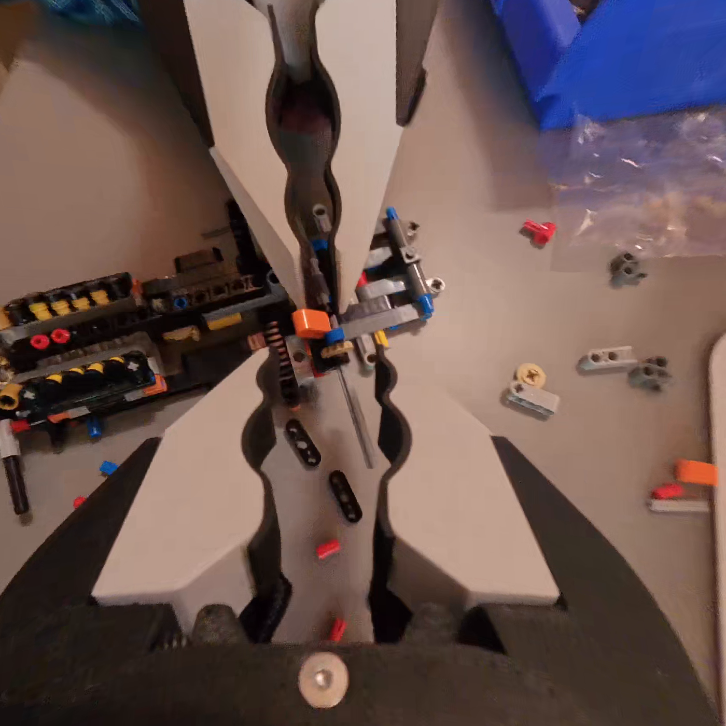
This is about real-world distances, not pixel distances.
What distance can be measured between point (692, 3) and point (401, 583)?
26.0 cm

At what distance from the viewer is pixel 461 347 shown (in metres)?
0.209

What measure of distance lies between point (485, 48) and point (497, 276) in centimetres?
15.7

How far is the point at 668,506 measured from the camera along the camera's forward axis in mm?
187

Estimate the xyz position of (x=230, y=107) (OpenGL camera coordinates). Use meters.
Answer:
(-0.043, 0.080, -0.135)

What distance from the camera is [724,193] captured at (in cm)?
23.9

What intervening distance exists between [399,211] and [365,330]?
3.04 inches

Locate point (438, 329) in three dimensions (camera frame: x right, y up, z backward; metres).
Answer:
(0.036, 0.016, -0.211)

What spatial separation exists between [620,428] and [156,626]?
208 mm

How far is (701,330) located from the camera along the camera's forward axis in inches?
8.79

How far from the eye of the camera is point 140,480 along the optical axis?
0.076 meters

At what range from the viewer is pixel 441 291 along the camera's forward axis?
0.210 m

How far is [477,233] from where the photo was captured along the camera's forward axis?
0.761 feet

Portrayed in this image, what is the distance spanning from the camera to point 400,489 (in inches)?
3.13

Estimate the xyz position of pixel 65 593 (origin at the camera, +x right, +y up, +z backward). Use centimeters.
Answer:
(-4.4, -3.4, -5.6)

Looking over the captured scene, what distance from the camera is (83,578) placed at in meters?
0.058
